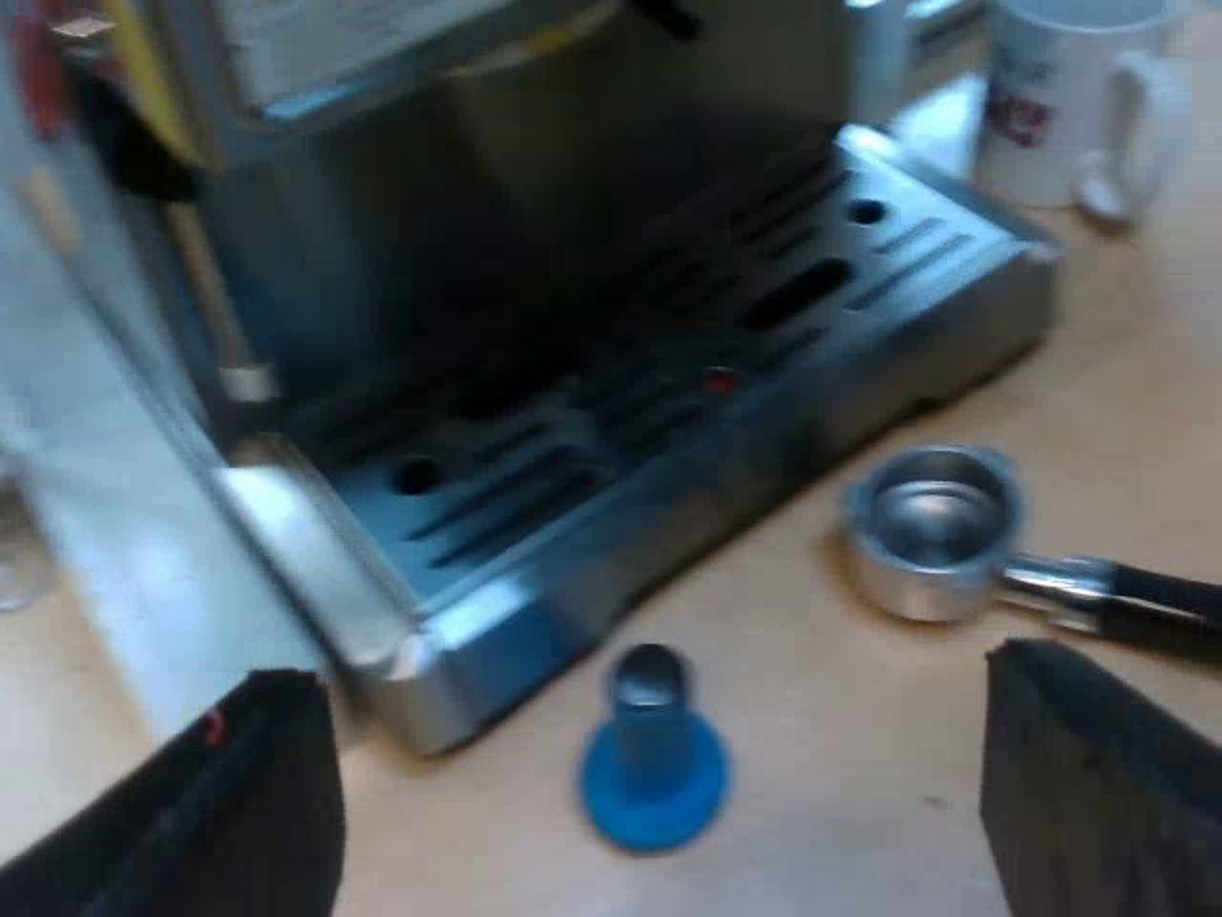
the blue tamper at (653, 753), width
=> About 4.6 cm.
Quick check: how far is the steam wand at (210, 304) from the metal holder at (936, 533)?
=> About 26.7 cm.
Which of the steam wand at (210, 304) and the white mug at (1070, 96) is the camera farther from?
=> The white mug.
